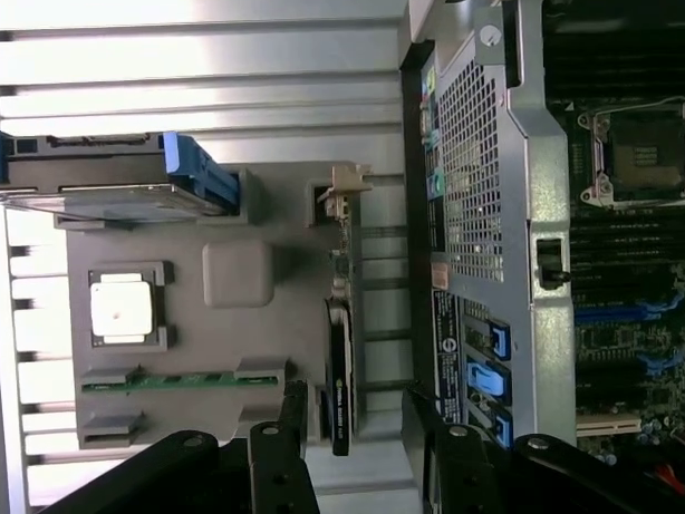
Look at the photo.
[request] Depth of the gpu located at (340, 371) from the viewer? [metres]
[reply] 0.256 metres
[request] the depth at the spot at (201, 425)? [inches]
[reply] 12.9 inches
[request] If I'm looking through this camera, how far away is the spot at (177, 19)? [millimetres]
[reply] 325 millimetres
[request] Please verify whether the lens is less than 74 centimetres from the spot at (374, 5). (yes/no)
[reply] Yes
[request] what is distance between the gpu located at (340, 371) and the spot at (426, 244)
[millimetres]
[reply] 118 millimetres
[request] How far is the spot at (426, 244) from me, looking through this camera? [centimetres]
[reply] 32.1 centimetres
